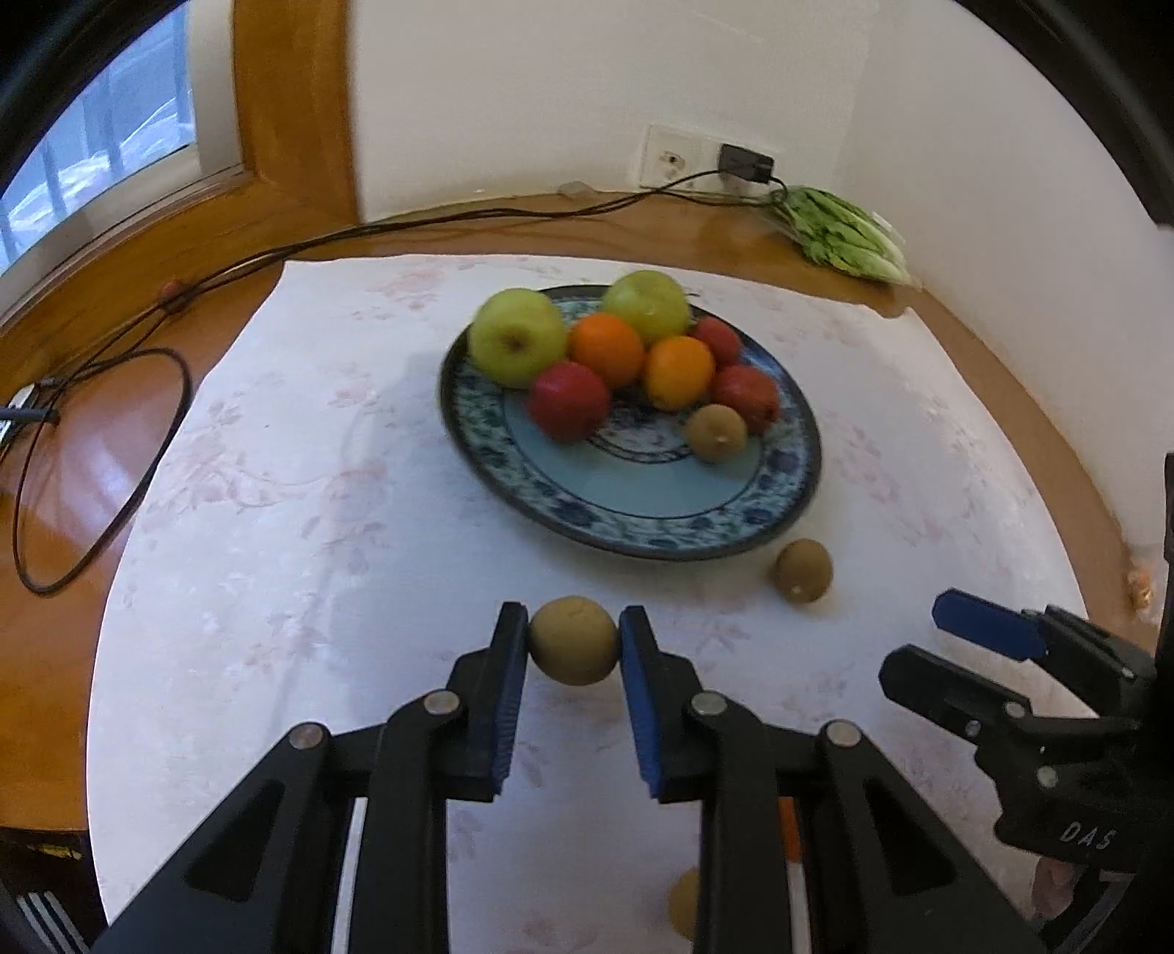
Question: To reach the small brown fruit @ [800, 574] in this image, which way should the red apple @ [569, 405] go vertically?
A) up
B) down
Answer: B)

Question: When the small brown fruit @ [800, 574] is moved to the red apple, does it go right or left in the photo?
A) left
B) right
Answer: A)

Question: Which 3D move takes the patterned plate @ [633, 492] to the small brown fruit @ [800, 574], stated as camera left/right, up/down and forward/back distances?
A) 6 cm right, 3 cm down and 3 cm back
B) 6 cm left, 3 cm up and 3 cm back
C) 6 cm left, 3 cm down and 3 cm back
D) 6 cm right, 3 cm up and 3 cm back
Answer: A)

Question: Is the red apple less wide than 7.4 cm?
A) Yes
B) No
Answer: A)

